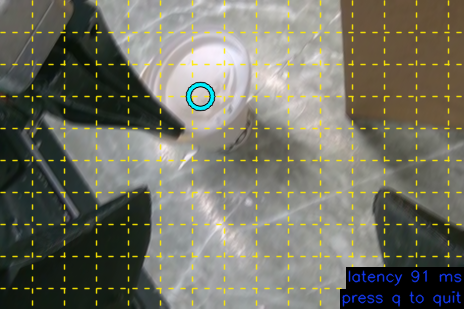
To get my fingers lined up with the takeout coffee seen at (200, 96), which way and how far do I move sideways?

left 5.7 cm

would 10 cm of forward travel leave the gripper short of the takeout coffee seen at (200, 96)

yes

